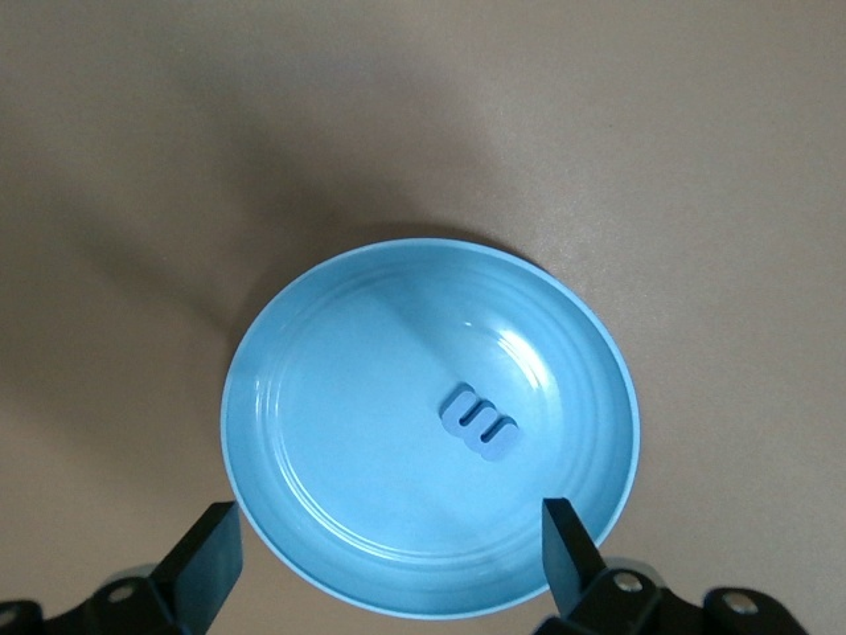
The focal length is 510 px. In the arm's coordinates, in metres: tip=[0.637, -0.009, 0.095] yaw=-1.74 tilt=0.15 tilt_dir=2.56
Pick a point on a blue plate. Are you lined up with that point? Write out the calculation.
Blue plate: at (424, 386)
Going straight down, the gripper lands at: (413, 393)
Gap right in the picture ≈ 0.006 m
Gap up in the picture ≈ 0.004 m
Picture right, in the arm's axes = (cos(yaw), sin(yaw)) = (cos(-1.74), sin(-1.74)) = (-0.168, -0.986)
Picture up, in the arm's axes = (-sin(yaw), cos(yaw)) = (0.986, -0.168)
Move = gap right × picture right + gap up × picture up = 0.006 × (-0.168, -0.986) + 0.004 × (0.986, -0.168) = (0.003, -0.007) m
Goal = tip + move = (0.637, -0.009) + (0.003, -0.007) = (0.640, -0.016) m
Length of the move = √(0.003² + (-0.007)²) = 0.008 m
Lined up (within 0.02 m)? 0.008 < 0.02, so yes
